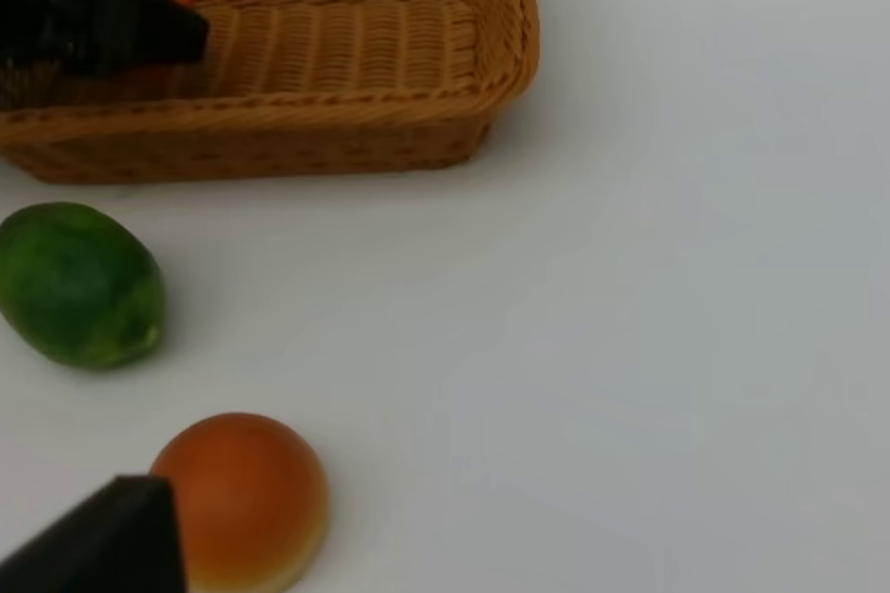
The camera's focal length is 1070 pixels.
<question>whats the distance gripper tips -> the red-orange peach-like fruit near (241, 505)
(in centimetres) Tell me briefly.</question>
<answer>Measured from the fingertips, the red-orange peach-like fruit near (241, 505) is 28.1 centimetres away.</answer>
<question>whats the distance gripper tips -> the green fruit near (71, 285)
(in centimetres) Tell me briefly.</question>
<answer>Measured from the fingertips, the green fruit near (71, 285) is 37.0 centimetres away.</answer>
